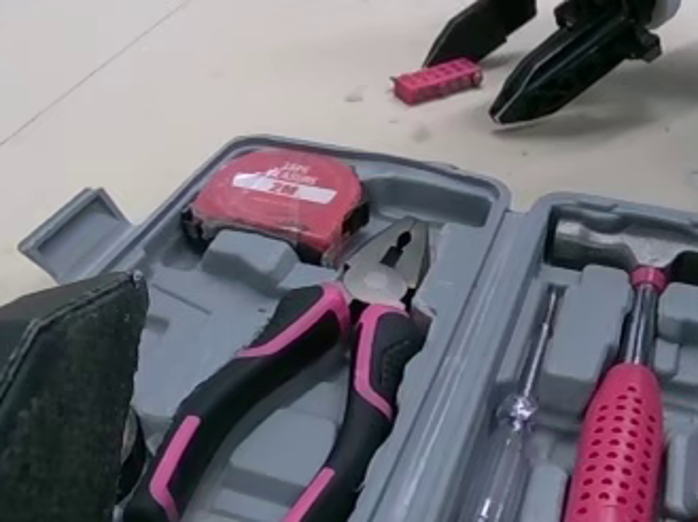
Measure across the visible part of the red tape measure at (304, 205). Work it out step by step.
True size ~ 5.9 cm
Endpoints: (202, 187), (360, 216)
Apparent size = sqrt((360 - 202)**2 + (216 - 187)**2) = 161 px
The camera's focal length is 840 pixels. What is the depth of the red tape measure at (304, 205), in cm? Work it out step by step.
Depth = focal length * true size / apparent size = 840 * 5.9 / 161 = 30.8 cm
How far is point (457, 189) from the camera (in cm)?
31.8
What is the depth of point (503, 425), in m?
0.230
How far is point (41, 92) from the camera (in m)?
0.436
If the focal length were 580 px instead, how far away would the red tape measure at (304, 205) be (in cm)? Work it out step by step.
Depth = focal length * true size / apparent size = 580 * 5.9 / 161 = 21.3 cm
